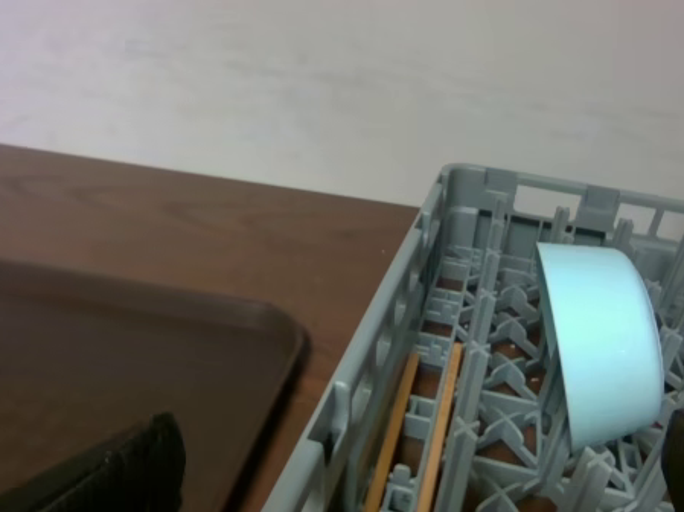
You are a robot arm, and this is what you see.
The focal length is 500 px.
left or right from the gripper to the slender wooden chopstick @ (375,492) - left
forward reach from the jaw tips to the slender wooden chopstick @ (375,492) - 10.8cm
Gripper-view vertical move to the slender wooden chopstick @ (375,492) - down
